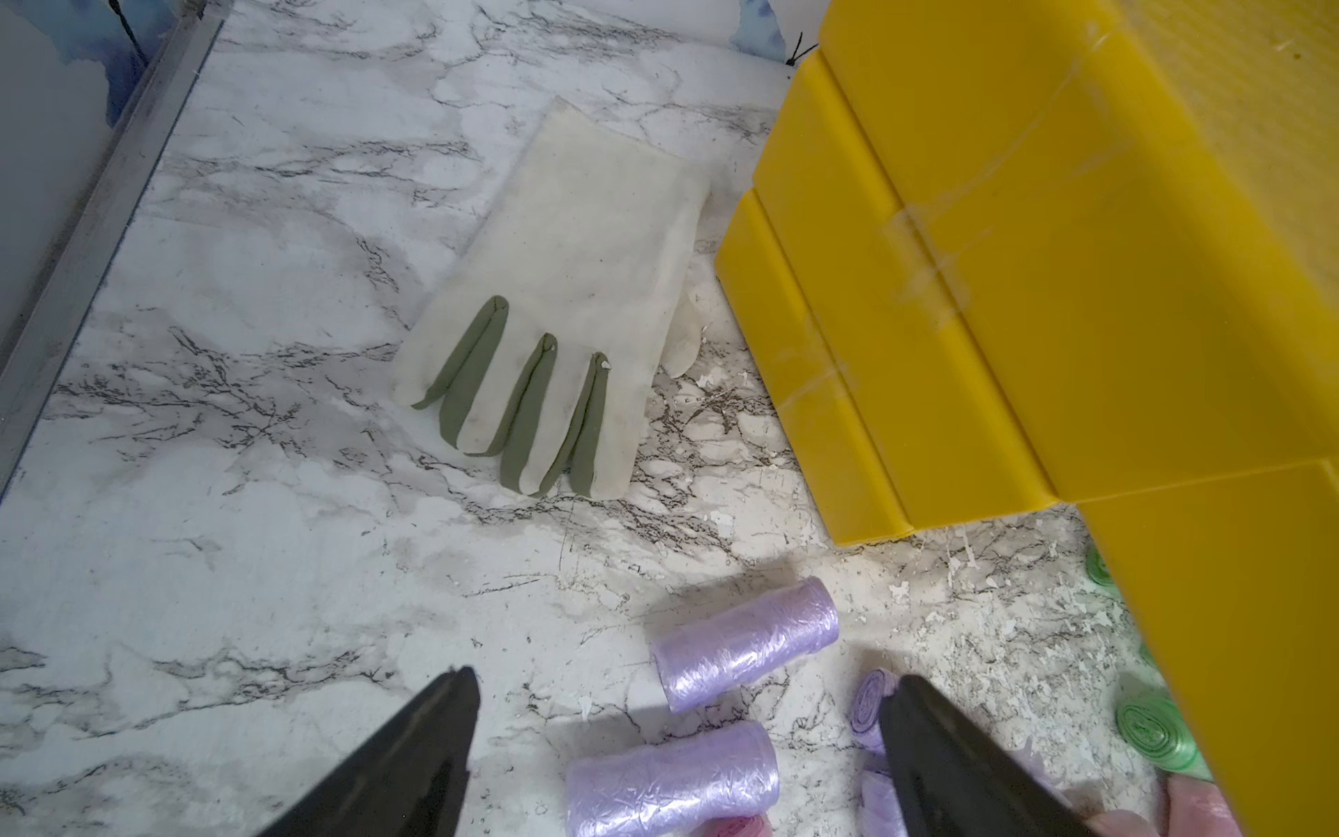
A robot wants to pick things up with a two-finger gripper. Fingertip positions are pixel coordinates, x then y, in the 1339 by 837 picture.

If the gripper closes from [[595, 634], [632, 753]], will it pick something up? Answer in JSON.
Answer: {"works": false, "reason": "misses"}

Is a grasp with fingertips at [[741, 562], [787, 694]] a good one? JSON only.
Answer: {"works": true}

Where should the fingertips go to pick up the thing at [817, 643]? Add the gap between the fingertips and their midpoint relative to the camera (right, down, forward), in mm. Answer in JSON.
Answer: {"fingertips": [[722, 585], [756, 695]], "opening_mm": 57, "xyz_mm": [35, 112, 265]}

